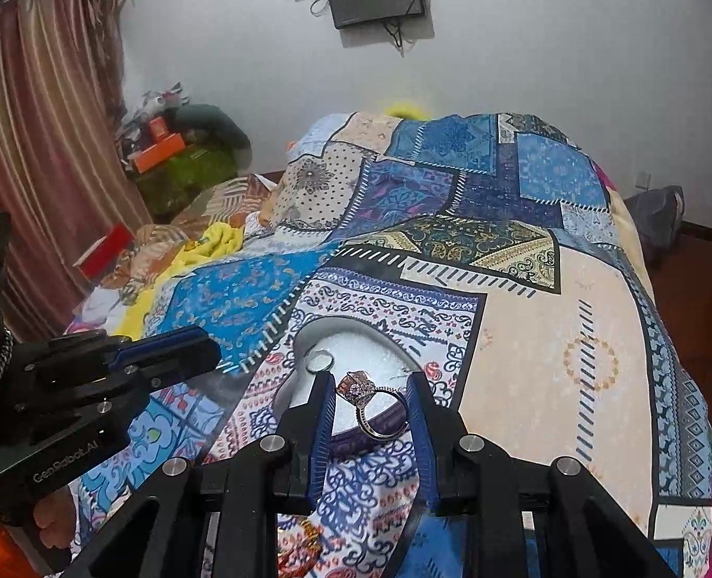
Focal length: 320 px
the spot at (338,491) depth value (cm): 17.2
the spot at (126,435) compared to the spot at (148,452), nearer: spot at (126,435)
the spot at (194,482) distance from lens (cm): 6.3
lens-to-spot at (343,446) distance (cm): 18.6
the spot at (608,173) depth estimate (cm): 114.4
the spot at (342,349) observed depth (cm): 23.8
